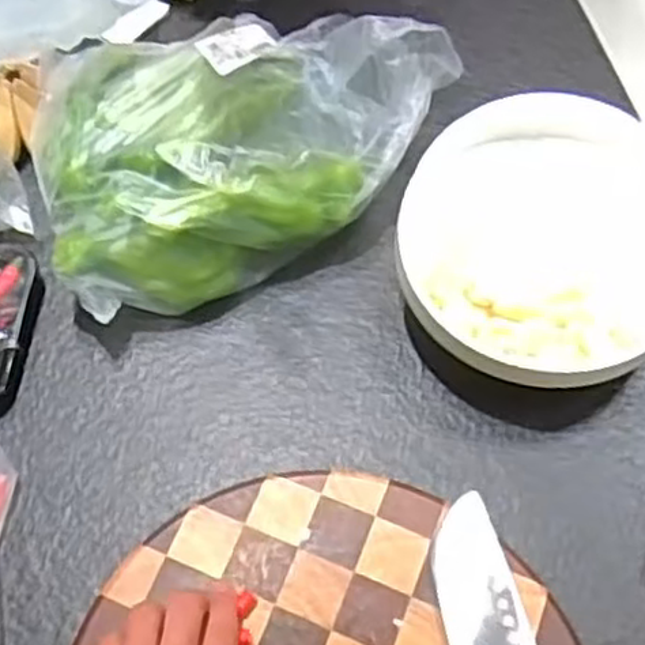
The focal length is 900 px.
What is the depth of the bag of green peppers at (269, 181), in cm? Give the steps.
Edges: (34, 168), (462, 73)
Physical size ≈ 33.5 cm
Size in the image = √((462 − 34)² + (168 − 73)²) = 438 px
Depth = focal length × physical size ÷ size in the image = 900 × 33.5 ÷ 438 = 68.8 cm
